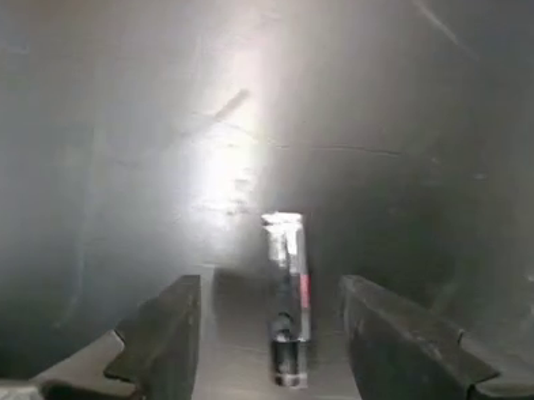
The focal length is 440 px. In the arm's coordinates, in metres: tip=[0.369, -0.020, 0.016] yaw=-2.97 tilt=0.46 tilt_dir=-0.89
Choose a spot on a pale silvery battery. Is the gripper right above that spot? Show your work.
Pale silvery battery: at (284, 263)
Going straight down, the gripper lands at: (277, 290)
Error right in the picture ≈ 0.002 m
Error up in the picture ≈ 0.008 m
Picture right, in the arm's axes = (cos(yaw), sin(yaw)) = (cos(-2.97), sin(-2.97)) = (-0.985, -0.171)
Picture up, in the arm's axes = (-sin(yaw), cos(yaw)) = (0.171, -0.985)
Move = error right · picture right + error up · picture up = 0.002 · (-0.985, -0.171) + 0.008 · (0.171, -0.985) = (-0.001, -0.008) m
Goal = tip + move = (0.369, -0.020) + (-0.001, -0.008) = (0.368, -0.028) m
Distance to move = √((-0.001)² + (-0.008)²) = 0.008 m
Lined up (within 0.02 m)? 0.008 < 0.02, so yes
